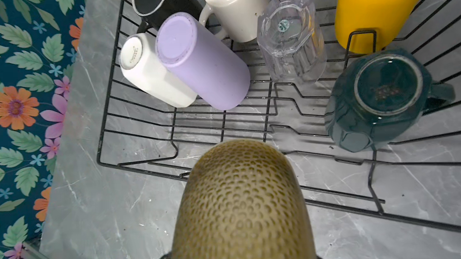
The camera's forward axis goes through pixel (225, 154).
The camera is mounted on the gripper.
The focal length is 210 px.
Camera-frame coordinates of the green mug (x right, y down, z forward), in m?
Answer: (0.114, -0.046, 0.163)
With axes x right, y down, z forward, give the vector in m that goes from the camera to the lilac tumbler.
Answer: (-0.052, -0.100, 0.227)
